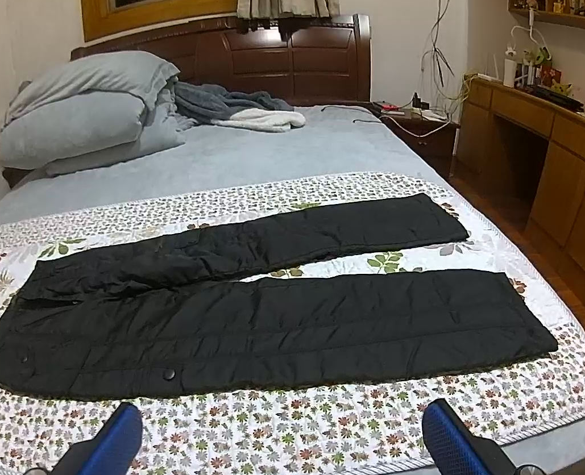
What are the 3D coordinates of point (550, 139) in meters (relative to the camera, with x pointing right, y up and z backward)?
(1.335, 0.588, -1.417)

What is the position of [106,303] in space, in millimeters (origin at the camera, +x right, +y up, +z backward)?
(-325, -104, -539)

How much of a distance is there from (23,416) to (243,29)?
6.929 feet

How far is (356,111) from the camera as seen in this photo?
6.091 ft

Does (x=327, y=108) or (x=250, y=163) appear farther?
(x=327, y=108)

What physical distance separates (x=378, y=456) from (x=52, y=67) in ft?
8.662

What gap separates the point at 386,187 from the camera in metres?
0.917

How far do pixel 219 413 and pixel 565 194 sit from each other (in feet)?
5.936

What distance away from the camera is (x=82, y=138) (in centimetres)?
115.5

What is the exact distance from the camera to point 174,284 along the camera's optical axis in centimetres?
58.5

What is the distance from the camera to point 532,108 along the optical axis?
1.516 meters

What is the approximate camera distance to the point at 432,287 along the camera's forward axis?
1.768ft

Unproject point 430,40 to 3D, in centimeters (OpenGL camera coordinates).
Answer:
(92.2, 138.4, -197.7)

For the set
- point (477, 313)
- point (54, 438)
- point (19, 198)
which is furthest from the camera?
point (19, 198)

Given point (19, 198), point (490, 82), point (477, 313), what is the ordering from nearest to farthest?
point (477, 313), point (19, 198), point (490, 82)

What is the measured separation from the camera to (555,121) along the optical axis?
1359mm

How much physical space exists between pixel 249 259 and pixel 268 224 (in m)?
0.141

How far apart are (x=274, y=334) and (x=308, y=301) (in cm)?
8.5

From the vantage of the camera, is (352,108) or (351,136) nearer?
(351,136)

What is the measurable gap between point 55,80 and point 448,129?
2.066 meters

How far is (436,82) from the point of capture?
210.3 cm

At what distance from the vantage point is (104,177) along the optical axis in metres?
1.152

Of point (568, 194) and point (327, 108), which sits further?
point (327, 108)
